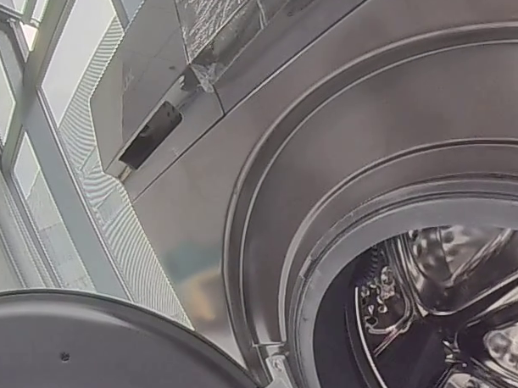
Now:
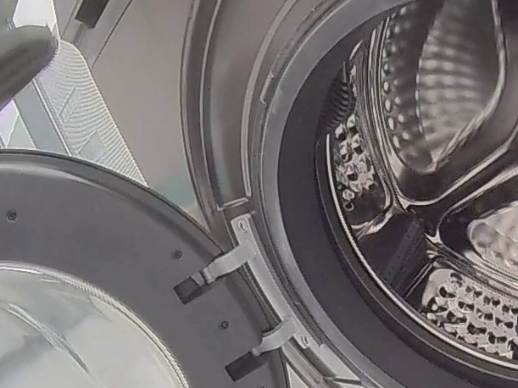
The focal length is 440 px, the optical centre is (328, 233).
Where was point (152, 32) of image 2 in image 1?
[195, 192]
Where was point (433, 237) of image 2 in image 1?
[451, 344]
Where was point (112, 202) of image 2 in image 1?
[159, 346]
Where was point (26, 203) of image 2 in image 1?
[78, 346]
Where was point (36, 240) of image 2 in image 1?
[88, 378]
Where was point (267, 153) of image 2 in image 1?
[304, 316]
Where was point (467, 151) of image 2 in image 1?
[486, 270]
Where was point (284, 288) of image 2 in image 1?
out of view
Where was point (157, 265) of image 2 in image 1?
out of view
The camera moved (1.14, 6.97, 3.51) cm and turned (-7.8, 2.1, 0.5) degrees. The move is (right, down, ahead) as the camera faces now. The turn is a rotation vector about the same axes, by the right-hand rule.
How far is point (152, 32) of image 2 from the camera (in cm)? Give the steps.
Match in image 1: (195, 192)
Lens distortion: too large to triangulate
Estimated depth ≈ 29.2 cm
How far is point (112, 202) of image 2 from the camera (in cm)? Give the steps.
Match in image 1: (159, 346)
Lens distortion: too large to triangulate
Estimated depth ≈ 30.5 cm
